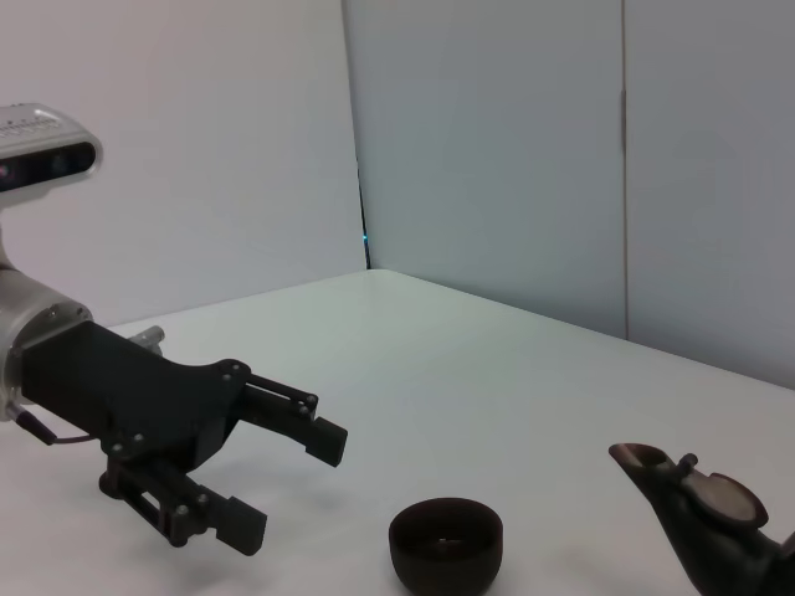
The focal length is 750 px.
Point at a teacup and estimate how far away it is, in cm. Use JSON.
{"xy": [446, 540], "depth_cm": 36.2}
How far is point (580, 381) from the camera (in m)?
0.556
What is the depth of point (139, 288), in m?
0.806
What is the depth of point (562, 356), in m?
0.610
